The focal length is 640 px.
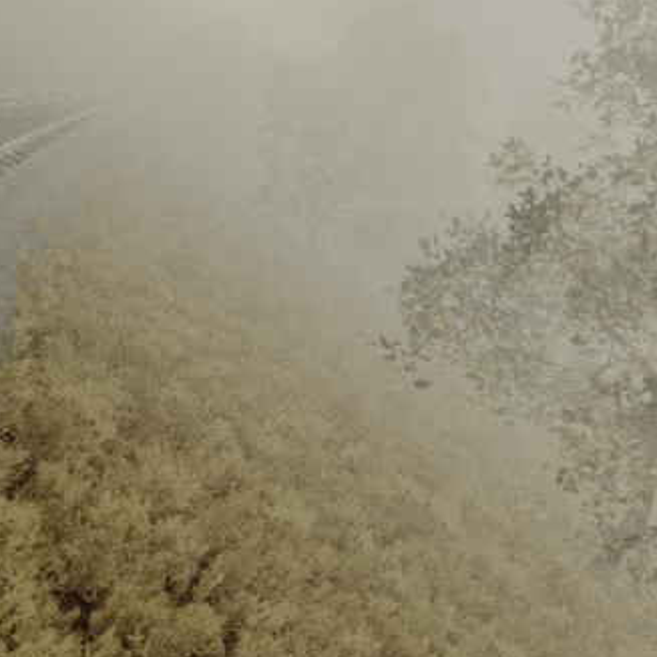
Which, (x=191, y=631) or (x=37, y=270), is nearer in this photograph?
(x=191, y=631)

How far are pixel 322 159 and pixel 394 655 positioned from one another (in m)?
31.2

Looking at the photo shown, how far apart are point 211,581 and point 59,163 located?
1851 centimetres

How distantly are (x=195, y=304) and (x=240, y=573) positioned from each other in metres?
8.69

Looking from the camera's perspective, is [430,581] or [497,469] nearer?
[430,581]

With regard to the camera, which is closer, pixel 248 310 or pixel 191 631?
pixel 191 631

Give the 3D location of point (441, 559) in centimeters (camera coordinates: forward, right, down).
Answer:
(1016, 177, 341)

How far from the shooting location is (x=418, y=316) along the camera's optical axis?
528 inches

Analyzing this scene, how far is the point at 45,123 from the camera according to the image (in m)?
27.7

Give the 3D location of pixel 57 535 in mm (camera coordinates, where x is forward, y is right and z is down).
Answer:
(7019, -2494, 1892)

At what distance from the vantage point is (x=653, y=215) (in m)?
8.39

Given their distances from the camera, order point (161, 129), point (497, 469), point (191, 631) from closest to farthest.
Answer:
point (191, 631), point (497, 469), point (161, 129)

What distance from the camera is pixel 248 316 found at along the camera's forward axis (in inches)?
666

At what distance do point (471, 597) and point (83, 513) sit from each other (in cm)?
526

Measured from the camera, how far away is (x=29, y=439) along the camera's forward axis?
26.6ft

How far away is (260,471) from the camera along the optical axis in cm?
884

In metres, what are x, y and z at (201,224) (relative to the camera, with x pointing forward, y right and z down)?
(26.84, -4.94, -4.37)

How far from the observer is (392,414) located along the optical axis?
52.6 feet

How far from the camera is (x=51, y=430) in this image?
305 inches

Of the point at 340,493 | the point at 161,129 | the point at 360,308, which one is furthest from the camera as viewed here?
the point at 161,129
